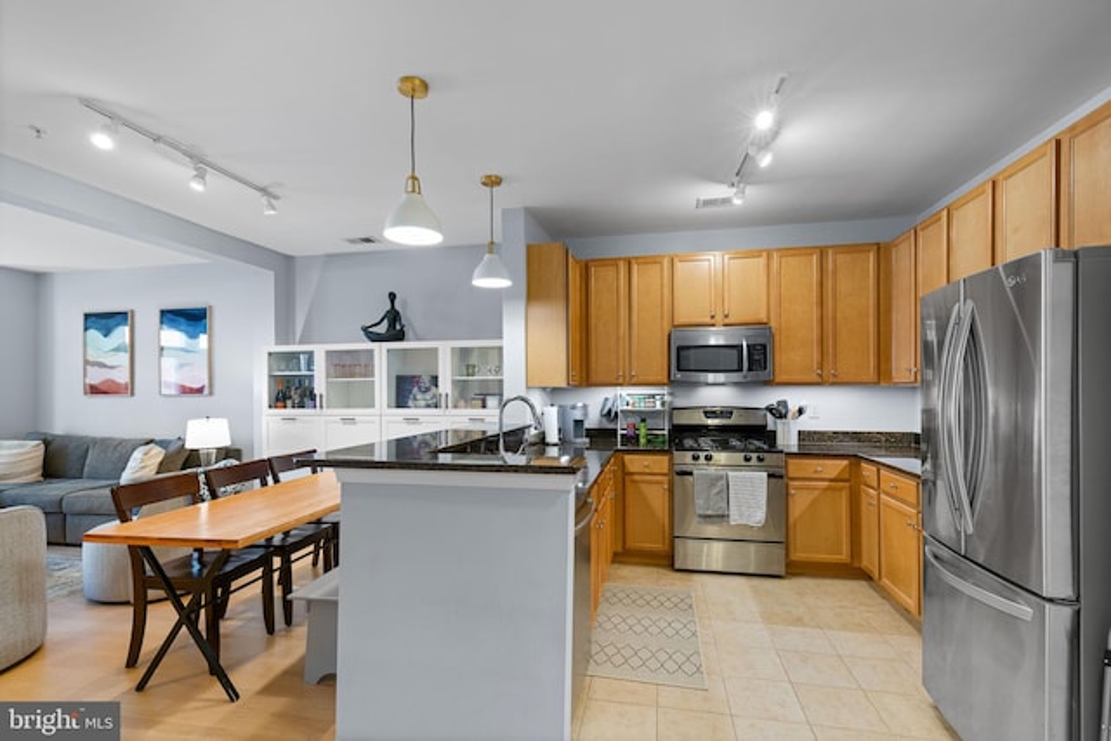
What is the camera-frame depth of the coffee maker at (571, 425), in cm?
400.4
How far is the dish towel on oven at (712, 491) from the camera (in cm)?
364.6
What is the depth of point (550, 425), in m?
3.637
